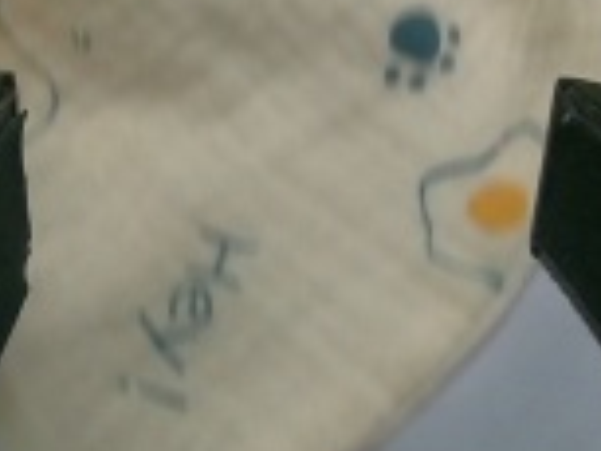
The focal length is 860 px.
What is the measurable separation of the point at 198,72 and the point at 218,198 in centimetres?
2.5

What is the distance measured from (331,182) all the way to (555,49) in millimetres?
55

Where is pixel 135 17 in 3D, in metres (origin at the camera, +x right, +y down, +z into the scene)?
(-0.030, -0.038, 0.150)

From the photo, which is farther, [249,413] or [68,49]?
[68,49]

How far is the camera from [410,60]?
0.532ft

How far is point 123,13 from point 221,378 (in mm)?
67

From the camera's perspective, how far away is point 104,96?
0.501ft

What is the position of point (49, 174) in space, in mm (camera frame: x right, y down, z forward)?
(-43, -9, 144)

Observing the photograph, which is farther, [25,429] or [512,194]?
[512,194]

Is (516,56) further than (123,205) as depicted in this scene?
Yes

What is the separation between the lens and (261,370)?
0.435 feet

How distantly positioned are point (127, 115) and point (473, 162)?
2.50 inches

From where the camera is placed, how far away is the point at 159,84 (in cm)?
15.4

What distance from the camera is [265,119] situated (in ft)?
0.51

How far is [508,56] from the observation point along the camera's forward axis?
6.61 inches

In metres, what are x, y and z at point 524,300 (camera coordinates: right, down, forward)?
(0.035, 0.012, 0.140)

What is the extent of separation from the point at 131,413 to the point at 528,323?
0.217 ft

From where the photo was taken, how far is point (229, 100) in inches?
6.12

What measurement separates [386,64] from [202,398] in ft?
0.24

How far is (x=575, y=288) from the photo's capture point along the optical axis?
10.5 centimetres

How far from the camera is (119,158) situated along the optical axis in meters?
0.15
